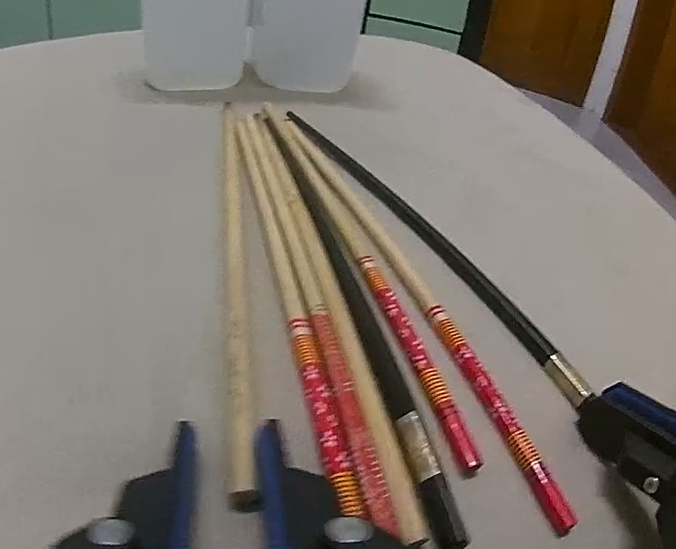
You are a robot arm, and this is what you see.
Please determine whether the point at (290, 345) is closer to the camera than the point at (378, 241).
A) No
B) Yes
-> B
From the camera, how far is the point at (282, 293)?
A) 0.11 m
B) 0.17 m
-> B
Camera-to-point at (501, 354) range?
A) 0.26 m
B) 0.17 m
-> B
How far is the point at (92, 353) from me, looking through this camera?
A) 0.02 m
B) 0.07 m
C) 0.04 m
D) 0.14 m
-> D
